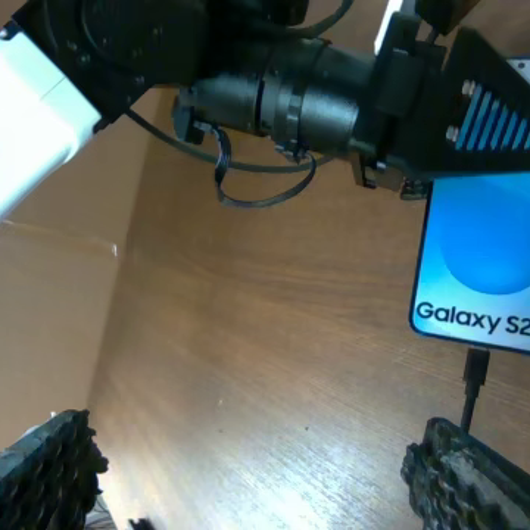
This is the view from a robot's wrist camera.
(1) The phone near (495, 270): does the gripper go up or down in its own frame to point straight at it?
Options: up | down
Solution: down
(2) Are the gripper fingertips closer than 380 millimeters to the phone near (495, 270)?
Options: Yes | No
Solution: Yes
